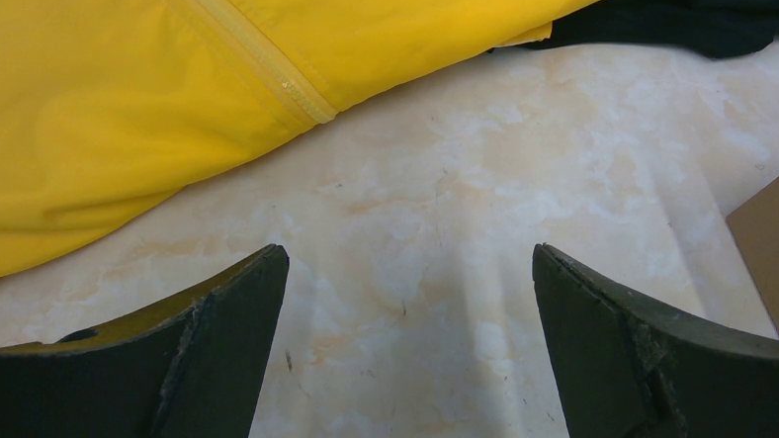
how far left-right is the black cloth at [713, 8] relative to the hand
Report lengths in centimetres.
right: 19.3 centimetres
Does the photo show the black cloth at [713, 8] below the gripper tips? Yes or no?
no
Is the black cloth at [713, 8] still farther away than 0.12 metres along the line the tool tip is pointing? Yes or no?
yes
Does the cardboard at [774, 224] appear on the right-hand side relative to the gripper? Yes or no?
yes
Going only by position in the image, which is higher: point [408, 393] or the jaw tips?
the jaw tips
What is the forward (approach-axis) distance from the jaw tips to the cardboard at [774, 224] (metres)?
0.027 metres
